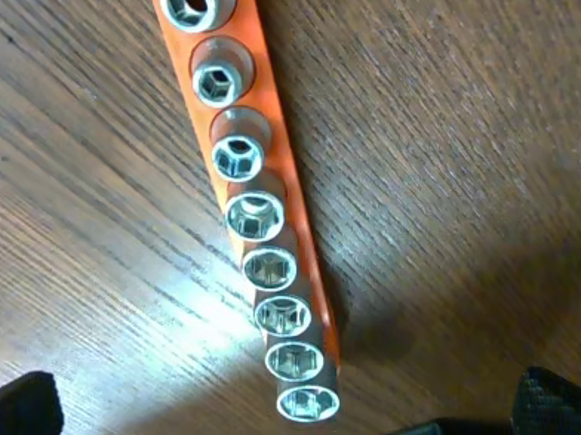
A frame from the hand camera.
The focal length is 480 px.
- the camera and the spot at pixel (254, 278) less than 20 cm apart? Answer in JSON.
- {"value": true}
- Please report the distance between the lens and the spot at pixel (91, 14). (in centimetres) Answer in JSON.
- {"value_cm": 9.2}
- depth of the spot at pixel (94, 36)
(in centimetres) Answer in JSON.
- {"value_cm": 9.4}
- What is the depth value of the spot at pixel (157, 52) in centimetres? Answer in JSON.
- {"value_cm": 9.6}
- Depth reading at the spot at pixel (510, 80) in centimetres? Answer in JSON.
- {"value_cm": 9.7}
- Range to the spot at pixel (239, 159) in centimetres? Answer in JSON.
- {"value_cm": 9.5}
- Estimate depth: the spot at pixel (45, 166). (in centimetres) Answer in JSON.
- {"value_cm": 11.0}
